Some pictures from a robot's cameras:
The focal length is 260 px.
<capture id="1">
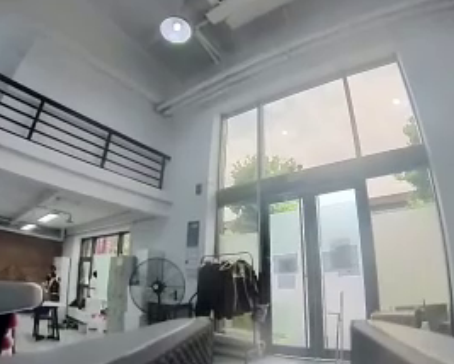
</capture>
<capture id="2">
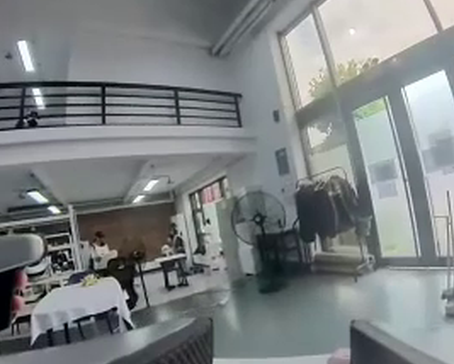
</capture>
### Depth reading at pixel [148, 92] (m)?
4.53 m.

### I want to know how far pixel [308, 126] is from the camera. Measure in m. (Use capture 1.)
3.98 m.

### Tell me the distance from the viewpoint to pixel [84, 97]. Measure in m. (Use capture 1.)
4.37 m.

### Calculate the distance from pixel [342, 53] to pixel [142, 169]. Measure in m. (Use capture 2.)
4.23 m.

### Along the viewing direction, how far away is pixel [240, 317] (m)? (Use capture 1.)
3.80 m.

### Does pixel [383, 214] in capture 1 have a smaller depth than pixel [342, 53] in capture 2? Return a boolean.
True

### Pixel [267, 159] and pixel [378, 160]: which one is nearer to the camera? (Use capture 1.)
Pixel [378, 160].

